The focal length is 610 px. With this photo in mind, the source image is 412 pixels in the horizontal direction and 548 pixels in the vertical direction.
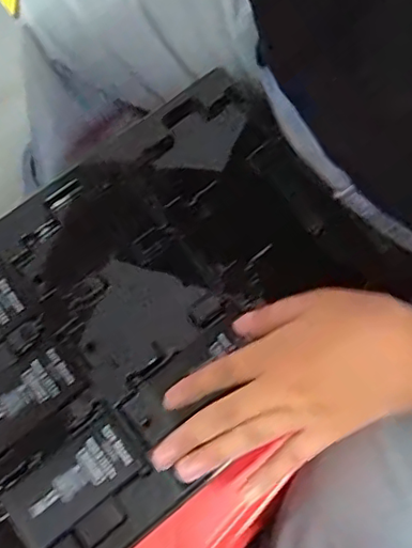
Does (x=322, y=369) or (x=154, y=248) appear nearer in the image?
(x=322, y=369)

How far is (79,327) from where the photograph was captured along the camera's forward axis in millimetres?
414

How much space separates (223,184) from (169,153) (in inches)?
1.89

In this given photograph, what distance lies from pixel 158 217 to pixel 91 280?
66 mm

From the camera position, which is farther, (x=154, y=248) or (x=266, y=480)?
(x=154, y=248)

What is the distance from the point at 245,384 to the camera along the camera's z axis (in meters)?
0.378

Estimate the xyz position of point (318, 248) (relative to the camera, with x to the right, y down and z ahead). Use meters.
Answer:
(0.078, -0.018, 0.432)

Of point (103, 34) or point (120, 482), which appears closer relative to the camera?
point (120, 482)

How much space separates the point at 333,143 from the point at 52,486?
284 millimetres

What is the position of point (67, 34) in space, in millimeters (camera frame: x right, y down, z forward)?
(-131, -228, 563)

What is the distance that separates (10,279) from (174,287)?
115 mm

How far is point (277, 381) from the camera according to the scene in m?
0.369

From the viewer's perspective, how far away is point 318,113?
0.397 metres

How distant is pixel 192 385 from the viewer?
393 mm

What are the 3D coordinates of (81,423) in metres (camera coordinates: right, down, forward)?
(-0.080, 0.096, 0.395)

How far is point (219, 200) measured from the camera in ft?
1.452

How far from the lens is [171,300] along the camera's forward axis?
42.0 cm

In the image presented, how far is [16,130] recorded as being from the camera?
1.145 metres

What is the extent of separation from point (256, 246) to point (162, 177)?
0.087m

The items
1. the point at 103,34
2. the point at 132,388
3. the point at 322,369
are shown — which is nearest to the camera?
the point at 322,369

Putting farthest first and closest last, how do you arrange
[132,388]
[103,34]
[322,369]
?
[103,34]
[132,388]
[322,369]

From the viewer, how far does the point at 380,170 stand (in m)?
0.401

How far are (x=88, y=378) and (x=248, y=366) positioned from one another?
0.108 meters
